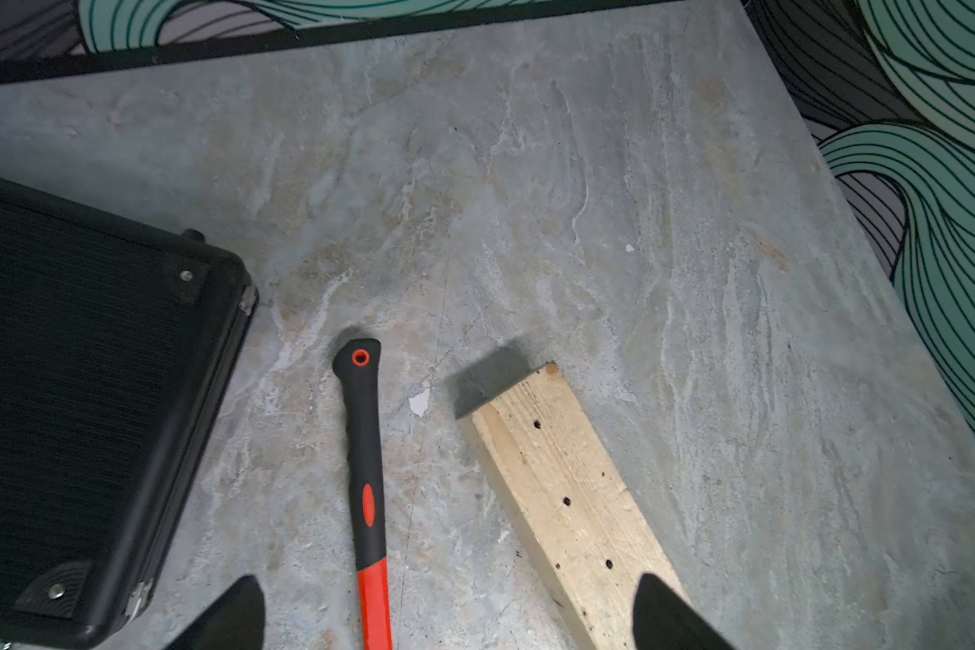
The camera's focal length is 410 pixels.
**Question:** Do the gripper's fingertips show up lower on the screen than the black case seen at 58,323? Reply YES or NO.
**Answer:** YES.

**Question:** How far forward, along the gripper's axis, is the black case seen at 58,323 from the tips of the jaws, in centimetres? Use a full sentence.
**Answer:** In the pointing direction, the distance still to close between the jaws and the black case seen at 58,323 is 14.9cm.

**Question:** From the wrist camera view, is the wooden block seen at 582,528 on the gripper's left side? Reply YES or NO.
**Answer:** NO.

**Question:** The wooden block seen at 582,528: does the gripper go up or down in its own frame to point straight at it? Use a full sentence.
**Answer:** For pointing at the wooden block seen at 582,528, the required vertical shift in gripper coordinates is down.

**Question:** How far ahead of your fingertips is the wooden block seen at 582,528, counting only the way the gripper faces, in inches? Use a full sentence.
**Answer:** The wooden block seen at 582,528 lies ahead of the gripper tips, along the gripper axis, by 5.5in.

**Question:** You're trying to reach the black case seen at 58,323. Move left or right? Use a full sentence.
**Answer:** Measured against the claw, the black case seen at 58,323 lies left.

